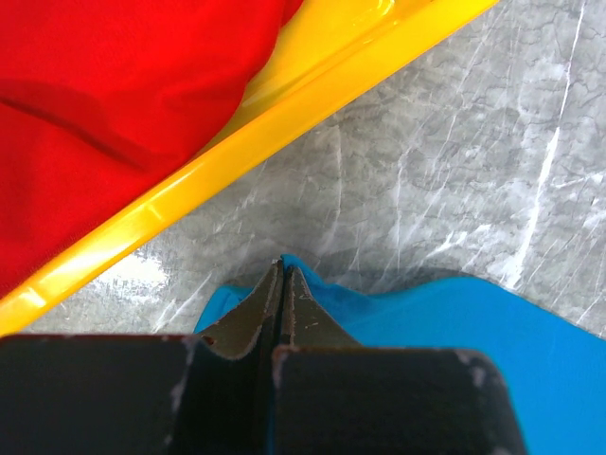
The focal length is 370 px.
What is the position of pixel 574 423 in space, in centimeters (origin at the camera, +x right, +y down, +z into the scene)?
(19.4, 13.8, 26.2)

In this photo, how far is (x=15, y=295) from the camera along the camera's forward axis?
10.6cm

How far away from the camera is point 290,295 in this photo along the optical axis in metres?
0.110

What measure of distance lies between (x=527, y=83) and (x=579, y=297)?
14.4 cm

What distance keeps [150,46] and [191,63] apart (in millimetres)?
18

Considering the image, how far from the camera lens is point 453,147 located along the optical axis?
195 mm

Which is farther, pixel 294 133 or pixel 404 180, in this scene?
pixel 404 180

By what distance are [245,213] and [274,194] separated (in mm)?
17

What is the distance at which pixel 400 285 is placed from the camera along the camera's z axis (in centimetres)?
20.9

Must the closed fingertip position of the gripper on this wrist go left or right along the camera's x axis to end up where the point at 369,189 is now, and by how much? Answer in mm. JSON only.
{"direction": "right", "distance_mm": 41}

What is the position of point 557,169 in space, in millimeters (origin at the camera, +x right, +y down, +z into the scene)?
(148, -35, 213)

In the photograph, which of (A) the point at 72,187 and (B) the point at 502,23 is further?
(B) the point at 502,23

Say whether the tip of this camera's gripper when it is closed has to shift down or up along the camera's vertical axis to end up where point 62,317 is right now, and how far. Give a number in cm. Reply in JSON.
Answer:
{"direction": "down", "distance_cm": 2.3}

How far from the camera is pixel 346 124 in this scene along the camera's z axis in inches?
7.09

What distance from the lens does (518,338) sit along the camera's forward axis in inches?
9.10

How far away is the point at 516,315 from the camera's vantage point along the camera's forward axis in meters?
0.228

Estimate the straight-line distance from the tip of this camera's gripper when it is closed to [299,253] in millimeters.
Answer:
42

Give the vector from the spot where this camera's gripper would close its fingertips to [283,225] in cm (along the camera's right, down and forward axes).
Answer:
(-0.3, -2.0, 3.6)

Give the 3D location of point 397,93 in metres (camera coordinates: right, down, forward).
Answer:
(0.047, -0.067, 0.182)

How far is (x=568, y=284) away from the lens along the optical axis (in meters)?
0.236

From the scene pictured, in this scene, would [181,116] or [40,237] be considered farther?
[181,116]

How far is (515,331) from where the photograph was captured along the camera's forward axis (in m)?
0.229

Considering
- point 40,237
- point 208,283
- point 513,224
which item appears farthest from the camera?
point 513,224

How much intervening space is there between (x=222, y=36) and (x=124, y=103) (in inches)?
1.63

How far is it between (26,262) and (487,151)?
20.9cm

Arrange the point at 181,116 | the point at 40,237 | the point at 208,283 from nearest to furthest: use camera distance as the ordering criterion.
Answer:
the point at 40,237 < the point at 181,116 < the point at 208,283

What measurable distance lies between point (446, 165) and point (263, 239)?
10.4cm
